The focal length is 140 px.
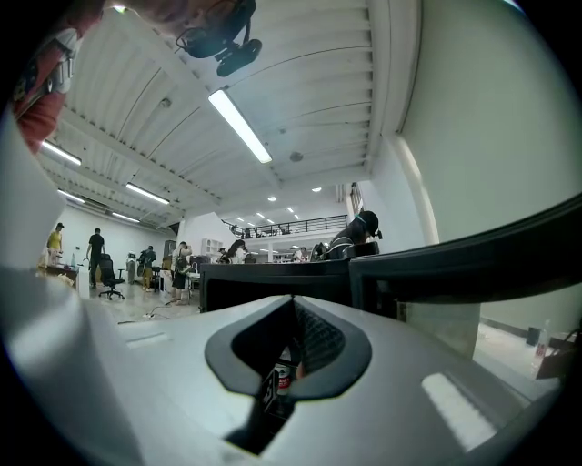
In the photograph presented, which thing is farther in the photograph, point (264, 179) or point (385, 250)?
point (264, 179)

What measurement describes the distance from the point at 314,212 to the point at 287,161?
268.4 cm

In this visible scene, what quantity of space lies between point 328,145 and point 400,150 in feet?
3.708

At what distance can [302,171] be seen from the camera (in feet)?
9.006

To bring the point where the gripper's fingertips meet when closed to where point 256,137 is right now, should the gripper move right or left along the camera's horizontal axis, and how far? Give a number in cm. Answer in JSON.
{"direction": "left", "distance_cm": 45.6}

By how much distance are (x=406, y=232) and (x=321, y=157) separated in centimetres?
187.3

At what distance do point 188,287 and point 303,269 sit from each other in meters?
4.127

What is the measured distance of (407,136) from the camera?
1191 millimetres

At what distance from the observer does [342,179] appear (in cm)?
262.4

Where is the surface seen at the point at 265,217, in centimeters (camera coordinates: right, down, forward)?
(-101.6, -47.6, 492.4)

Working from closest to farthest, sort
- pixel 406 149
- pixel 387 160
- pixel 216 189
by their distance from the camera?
1. pixel 406 149
2. pixel 387 160
3. pixel 216 189

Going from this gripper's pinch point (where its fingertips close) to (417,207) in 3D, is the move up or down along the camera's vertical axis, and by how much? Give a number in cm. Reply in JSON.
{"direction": "up", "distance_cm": 28.5}

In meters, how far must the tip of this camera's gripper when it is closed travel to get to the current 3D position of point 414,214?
1.721

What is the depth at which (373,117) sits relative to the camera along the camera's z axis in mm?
1397

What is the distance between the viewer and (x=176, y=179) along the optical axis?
244.3 centimetres

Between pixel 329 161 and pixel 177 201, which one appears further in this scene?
pixel 177 201

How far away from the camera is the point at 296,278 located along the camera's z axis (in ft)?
0.686

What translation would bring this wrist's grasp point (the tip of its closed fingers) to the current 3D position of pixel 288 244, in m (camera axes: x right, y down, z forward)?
(-0.184, 0.482, 4.993)

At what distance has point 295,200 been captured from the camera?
13.455 ft

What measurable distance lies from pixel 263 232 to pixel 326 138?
4.022 metres

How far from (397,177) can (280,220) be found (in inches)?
163.07

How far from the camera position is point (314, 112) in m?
1.475

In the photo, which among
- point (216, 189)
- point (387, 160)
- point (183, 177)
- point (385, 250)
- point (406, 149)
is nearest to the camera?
point (406, 149)

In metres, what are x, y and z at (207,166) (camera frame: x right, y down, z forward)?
(-1.716, -1.277, 2.328)

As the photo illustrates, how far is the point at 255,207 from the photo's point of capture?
4.167 meters

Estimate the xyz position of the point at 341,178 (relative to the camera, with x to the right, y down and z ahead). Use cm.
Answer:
(97.5, -105.0, 262.8)

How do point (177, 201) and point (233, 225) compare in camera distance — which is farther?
point (233, 225)
